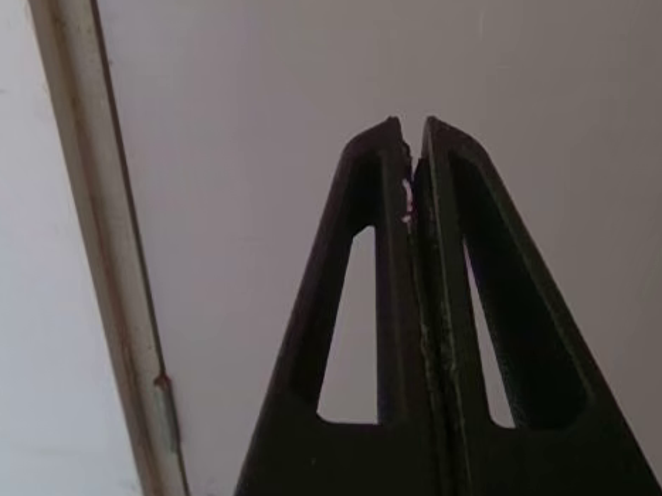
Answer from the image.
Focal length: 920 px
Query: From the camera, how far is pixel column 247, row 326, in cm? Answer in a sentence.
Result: Relative to the camera, pixel column 247, row 326 sits at a depth of 84.0 cm.
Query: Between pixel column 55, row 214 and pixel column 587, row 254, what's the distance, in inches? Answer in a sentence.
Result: The distance from pixel column 55, row 214 to pixel column 587, row 254 is 16.8 in.
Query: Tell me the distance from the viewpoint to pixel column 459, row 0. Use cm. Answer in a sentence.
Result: Looking through the camera, pixel column 459, row 0 is about 61.6 cm away.
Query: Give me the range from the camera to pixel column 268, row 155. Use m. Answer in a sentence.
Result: The depth of pixel column 268, row 155 is 0.711 m.
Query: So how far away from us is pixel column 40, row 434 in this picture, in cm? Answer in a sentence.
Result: From the viewpoint of this photo, pixel column 40, row 434 is 92.3 cm away.
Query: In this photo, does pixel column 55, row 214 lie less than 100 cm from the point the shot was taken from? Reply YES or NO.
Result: YES
